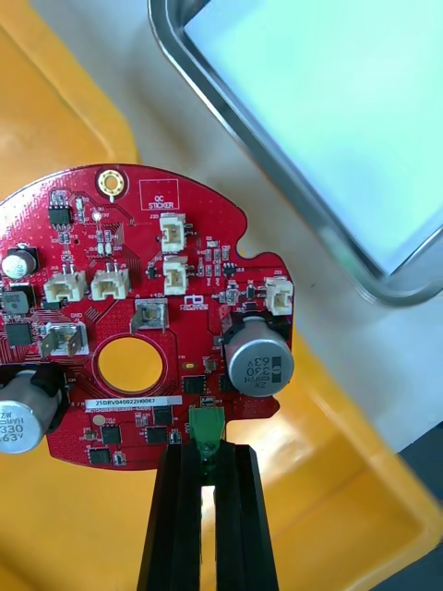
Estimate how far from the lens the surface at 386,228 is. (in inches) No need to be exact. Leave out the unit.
10
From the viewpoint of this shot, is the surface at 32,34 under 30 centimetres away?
Yes
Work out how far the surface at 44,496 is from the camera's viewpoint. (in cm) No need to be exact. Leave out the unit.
29
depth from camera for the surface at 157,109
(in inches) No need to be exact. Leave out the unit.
9
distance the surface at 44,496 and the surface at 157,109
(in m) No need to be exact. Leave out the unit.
0.31
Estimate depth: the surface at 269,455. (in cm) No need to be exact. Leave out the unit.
30
